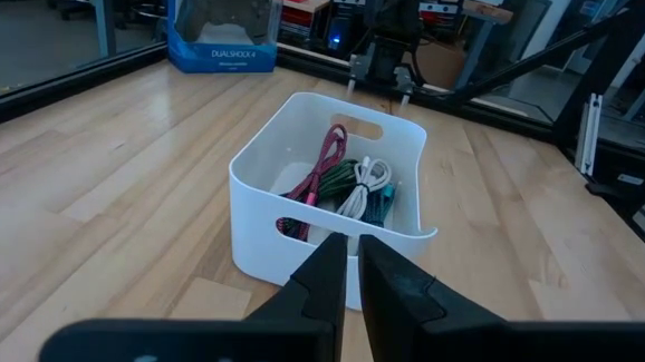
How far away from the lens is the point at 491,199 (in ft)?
1.485

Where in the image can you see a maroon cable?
(325,166)

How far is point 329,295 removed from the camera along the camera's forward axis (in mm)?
67

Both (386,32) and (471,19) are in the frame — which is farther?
(471,19)

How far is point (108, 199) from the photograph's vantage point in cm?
29.2

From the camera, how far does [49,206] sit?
27.1 cm

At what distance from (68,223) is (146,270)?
0.244 ft

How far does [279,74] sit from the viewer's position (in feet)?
2.253

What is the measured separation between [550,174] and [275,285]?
0.520 m

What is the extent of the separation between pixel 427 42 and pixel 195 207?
2.243 m

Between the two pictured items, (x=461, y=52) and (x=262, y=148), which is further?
(x=461, y=52)

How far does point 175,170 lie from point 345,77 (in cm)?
45.7

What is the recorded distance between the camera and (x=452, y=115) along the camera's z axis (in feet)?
2.356

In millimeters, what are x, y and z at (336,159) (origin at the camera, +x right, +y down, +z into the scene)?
(14, -21, 361)

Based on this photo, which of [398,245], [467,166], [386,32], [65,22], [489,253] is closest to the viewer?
[398,245]

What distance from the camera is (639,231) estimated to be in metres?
0.478

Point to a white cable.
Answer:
(358, 191)

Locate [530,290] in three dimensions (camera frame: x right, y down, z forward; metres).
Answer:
(0.189, 0.099, 0.321)

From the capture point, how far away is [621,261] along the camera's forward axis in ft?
1.313
